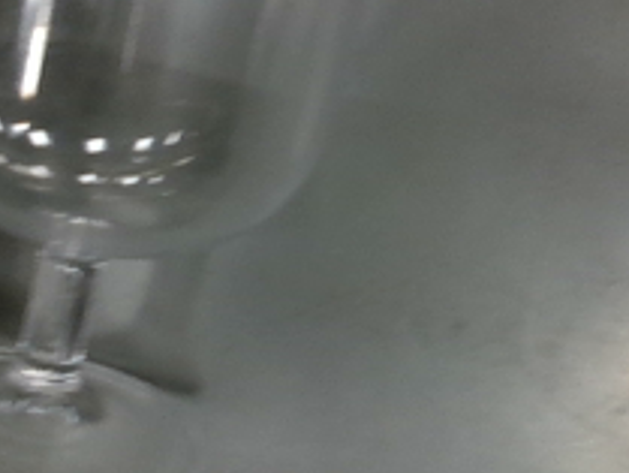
[request] Determine whether pixel (323, 40) is located at a distance greater than 0.1 metres from the camera. Yes or no?
[reply] yes
[request] What distance separates pixel (534, 248) from the camera? Reply in plain English.
[reply] 0.203 metres or so.
[request] Tell me the distance between pixel (618, 396) and pixel (392, 149). Reply in plain English.
[reply] approx 0.074 metres
[request] How far into the scene is pixel (356, 302), counting from the camera? Reply in plain English.
[reply] The camera is 0.210 metres from pixel (356, 302).
[request] Guess how far pixel (618, 396) is from the lens. Reply in plain English.
[reply] The depth is 0.203 metres.
[request] How far does pixel (308, 372) lie from the point of view of this shot? Reply in plain English.
[reply] Somewhere near 0.212 metres.
